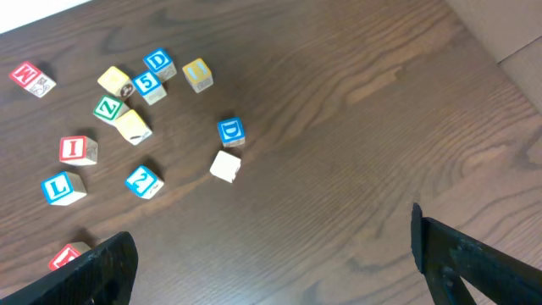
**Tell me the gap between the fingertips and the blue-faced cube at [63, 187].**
Around 34.7 cm

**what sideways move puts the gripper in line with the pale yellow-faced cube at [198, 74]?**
10.2 cm to the left

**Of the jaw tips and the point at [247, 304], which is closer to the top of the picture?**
The jaw tips

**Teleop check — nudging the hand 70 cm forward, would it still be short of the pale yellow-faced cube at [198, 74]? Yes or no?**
No

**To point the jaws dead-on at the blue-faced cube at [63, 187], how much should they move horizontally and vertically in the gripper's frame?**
25.3 cm to the left, 10.8 cm down

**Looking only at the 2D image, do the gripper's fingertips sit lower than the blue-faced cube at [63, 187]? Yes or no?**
Yes

